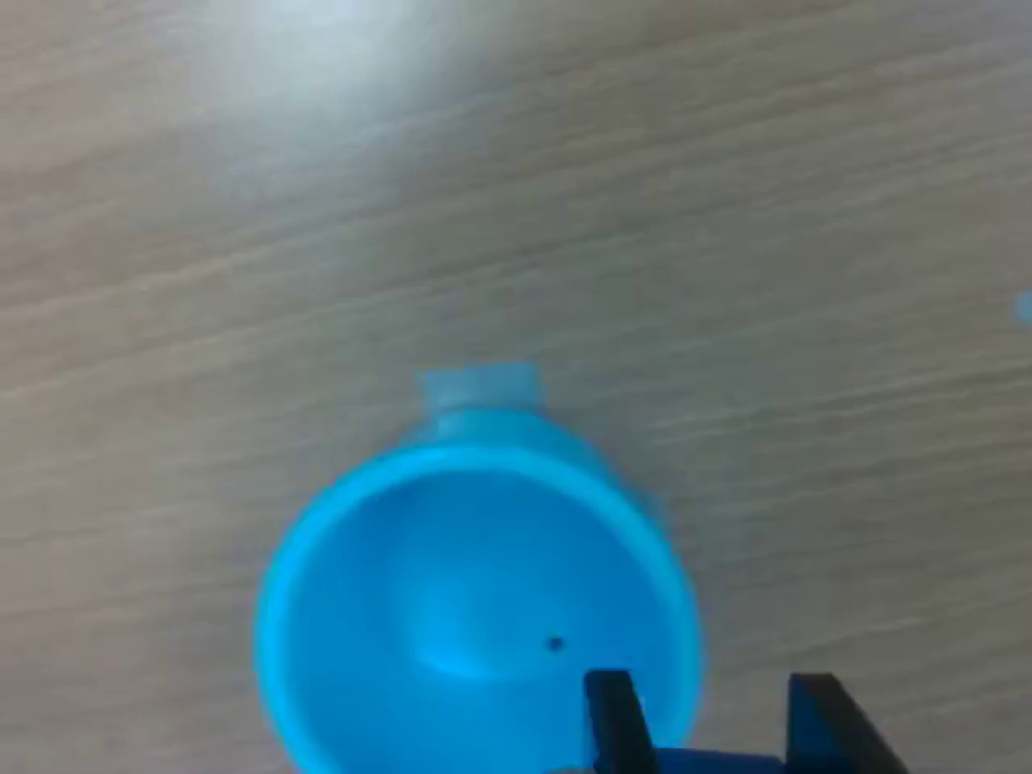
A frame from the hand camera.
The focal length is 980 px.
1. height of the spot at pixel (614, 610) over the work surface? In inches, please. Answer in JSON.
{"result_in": 0.7}
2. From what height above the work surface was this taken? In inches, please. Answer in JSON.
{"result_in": 10.9}
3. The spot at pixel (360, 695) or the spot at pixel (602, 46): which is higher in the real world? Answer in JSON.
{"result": "spot at pixel (360, 695)"}
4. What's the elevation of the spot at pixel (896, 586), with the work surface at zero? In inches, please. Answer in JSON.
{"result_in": 0.0}
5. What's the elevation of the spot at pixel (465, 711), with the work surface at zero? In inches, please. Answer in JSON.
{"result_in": 0.9}
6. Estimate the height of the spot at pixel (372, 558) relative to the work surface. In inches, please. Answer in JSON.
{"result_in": 0.6}
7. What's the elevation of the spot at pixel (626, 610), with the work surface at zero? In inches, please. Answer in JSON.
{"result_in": 1.0}
